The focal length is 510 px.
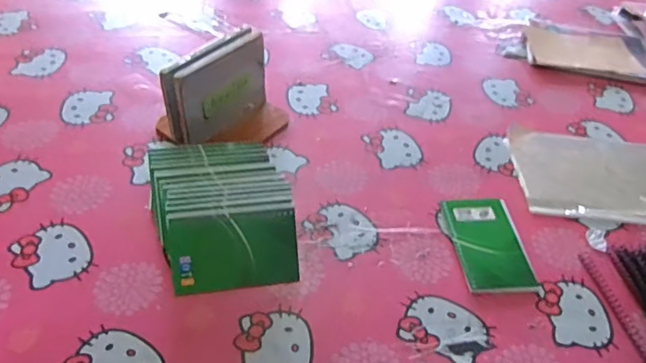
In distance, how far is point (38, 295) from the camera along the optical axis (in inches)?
20.52

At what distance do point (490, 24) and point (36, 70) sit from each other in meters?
0.795

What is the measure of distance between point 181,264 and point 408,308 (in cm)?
24.0

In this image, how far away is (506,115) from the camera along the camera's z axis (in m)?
0.783

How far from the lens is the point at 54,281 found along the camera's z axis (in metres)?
0.530

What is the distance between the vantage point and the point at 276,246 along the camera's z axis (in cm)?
54.6

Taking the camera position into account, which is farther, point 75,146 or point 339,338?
point 75,146

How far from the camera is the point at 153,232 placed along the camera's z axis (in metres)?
0.578

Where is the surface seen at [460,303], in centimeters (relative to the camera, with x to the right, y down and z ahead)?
(14.7, 13.1, 54.7)

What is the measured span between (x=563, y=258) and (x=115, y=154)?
0.565 metres

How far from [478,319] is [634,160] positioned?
0.379 metres

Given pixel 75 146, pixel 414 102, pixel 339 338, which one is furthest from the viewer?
pixel 414 102

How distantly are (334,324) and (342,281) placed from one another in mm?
52

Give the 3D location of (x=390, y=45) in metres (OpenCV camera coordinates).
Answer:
(0.120, -0.241, 0.904)

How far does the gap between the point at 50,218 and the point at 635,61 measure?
3.183ft

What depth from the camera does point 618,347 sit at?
52.1 centimetres

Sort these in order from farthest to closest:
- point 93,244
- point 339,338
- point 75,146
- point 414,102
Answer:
point 414,102 → point 75,146 → point 93,244 → point 339,338

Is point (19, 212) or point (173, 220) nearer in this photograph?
point (173, 220)

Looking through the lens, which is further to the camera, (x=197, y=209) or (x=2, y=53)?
(x=2, y=53)

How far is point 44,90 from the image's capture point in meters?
0.743

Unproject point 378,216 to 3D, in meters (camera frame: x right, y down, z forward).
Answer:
(0.068, 0.042, 0.621)

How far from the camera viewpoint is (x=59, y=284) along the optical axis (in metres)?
0.529

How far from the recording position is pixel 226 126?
709 millimetres
